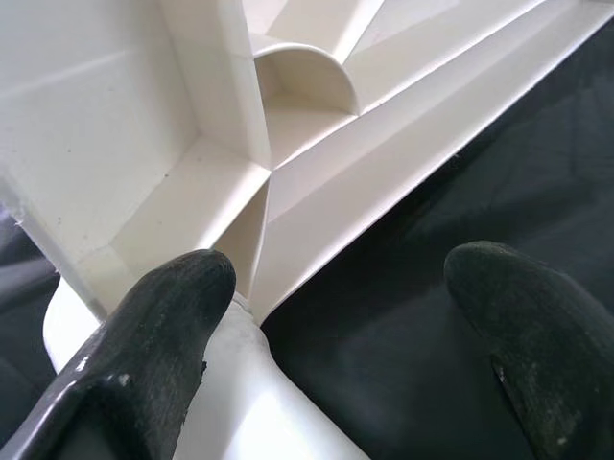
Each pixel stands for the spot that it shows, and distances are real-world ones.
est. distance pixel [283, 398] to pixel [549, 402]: 5.8cm
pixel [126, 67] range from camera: 9.7cm
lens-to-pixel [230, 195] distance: 11.1cm
